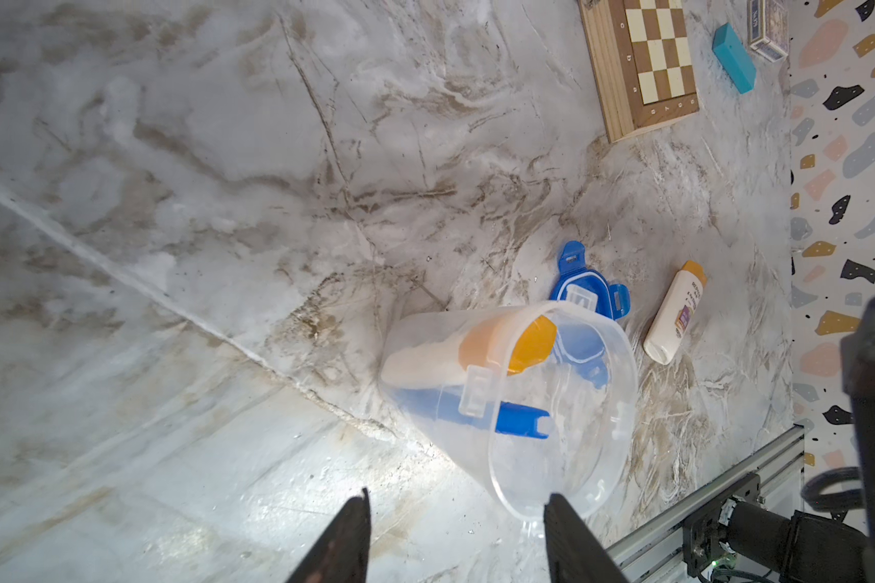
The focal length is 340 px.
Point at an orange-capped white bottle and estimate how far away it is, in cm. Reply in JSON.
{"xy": [682, 298], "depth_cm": 38.5}
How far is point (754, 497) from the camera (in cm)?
51.4
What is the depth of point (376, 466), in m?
0.234
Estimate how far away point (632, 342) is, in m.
0.375
